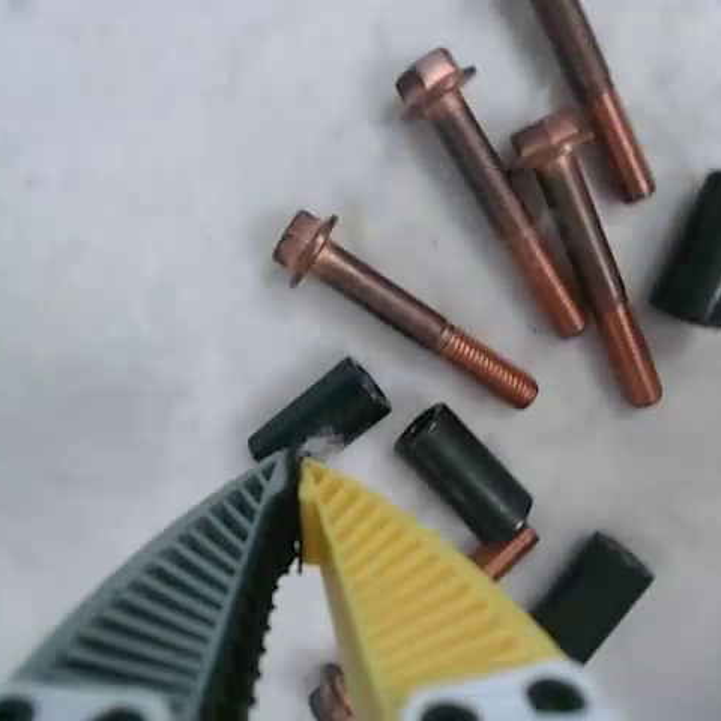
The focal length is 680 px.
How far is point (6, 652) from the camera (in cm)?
19.3
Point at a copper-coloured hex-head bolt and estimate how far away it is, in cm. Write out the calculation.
Pixel: (428, 86)
Edge pixels: (425, 56), (545, 313)
Size in the image = √((545 − 425)² + (313 − 56)²) = 284 px
Physical size ≈ 7.1 cm
Distance from the camera = focal length × physical size / size in the image = 680 × 7.1 / 284 = 17.0 cm
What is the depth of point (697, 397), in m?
0.182
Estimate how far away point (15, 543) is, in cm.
19.0
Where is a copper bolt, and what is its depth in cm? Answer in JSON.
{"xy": [565, 23], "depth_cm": 17.0}
